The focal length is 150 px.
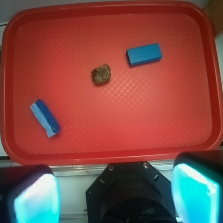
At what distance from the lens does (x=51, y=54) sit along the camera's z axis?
304 millimetres

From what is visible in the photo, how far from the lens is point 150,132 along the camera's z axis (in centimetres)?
28.7

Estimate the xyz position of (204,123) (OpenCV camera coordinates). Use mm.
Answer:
(181, 23, 288)

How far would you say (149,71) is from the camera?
0.299 m

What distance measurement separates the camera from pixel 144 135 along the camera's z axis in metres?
0.286

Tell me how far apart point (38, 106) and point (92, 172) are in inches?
6.13

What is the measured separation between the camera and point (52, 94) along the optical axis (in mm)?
295

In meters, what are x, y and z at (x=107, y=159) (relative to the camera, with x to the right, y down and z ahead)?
(-0.006, 0.086, 0.270)

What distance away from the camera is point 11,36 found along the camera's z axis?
0.302 m

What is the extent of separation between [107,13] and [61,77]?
16.4cm

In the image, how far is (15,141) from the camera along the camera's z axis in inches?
11.27

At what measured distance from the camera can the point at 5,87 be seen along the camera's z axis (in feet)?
0.932

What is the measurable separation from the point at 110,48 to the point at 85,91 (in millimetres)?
99

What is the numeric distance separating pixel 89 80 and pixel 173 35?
0.195 m
